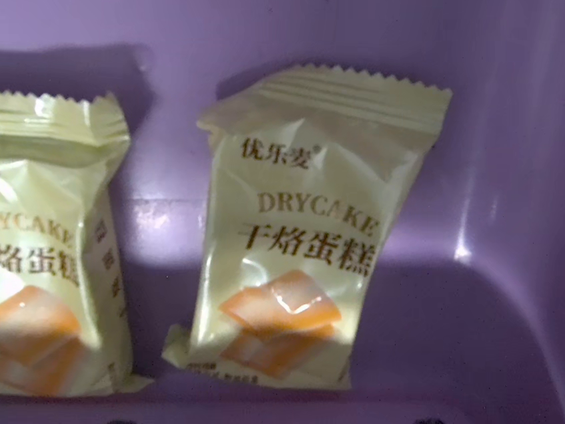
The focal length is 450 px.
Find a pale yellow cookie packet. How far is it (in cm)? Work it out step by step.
Location: (324, 137)
Endpoints: (259, 384), (334, 67)
Span in pixels = √((334 - 259)² + (384 - 67)²) = 326 px
Physical span ≈ 7.6 cm
Distance = focal length × physical span / span in pixels = 450 × 7.6 / 326 = 10.5 cm
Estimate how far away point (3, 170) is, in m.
0.10
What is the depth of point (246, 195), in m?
0.10
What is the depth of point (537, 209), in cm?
11.6
